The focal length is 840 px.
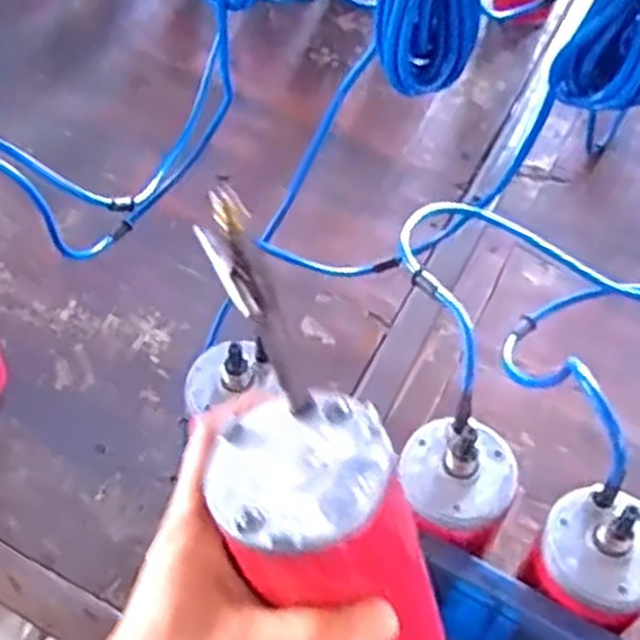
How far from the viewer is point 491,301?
32.62 inches

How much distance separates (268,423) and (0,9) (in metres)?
0.98

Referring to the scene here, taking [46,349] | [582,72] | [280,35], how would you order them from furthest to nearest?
[280,35]
[46,349]
[582,72]

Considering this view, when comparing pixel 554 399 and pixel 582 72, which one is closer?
pixel 582 72

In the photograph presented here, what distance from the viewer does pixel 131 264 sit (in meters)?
0.85

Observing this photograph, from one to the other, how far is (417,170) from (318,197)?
0.12 m

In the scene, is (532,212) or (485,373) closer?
(485,373)

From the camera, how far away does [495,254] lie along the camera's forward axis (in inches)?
33.94

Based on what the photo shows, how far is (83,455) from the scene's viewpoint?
0.73 meters

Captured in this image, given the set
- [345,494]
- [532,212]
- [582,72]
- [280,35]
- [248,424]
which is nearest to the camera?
[345,494]

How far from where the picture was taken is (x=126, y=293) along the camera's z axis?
84.0cm

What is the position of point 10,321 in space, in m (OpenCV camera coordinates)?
(-0.309, 0.002, 0.823)

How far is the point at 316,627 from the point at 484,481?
0.24 m

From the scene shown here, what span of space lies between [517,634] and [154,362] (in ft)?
1.32

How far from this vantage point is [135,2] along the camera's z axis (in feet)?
3.77

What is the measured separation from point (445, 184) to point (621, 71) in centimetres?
40.1

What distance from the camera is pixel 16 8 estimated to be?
112.0 centimetres

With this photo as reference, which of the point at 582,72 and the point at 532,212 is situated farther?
the point at 532,212

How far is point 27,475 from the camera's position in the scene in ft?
2.36

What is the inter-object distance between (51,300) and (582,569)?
56.1 centimetres

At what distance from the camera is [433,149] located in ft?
3.11

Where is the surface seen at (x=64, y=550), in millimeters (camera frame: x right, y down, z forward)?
(-210, 190, 683)

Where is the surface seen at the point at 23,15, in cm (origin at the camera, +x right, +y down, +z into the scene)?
(-40.2, -41.4, 111.0)
